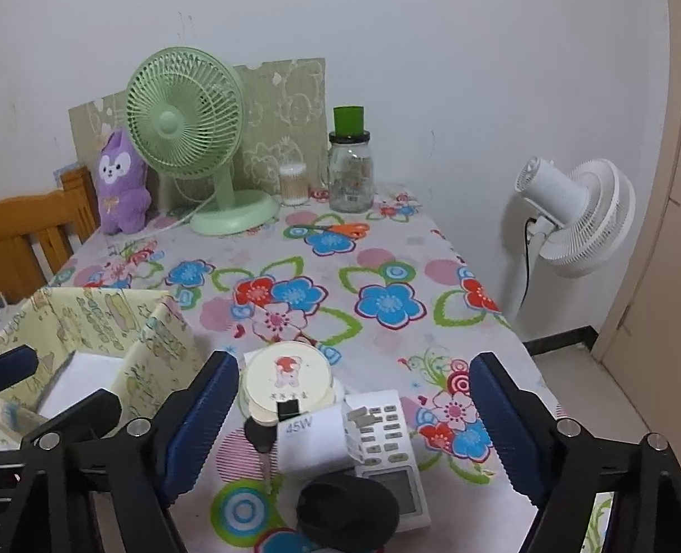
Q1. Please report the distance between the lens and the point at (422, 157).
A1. 70.6 cm

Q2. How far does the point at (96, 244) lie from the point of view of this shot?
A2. 57.5 cm

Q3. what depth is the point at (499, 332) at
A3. 33.9 cm

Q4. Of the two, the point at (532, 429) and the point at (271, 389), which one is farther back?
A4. The point at (271, 389)

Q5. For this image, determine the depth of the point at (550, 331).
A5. 112.6 cm

